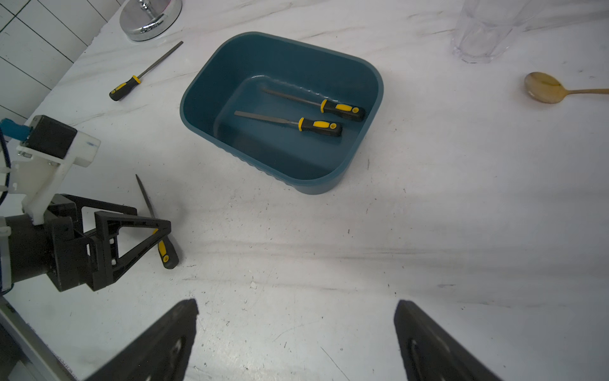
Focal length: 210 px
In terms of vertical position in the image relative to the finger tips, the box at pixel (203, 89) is further up.
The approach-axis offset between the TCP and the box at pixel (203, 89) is 10.8 inches.
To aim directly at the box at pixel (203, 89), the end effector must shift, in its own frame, up.
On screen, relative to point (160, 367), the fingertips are higher.
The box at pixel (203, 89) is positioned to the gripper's left.
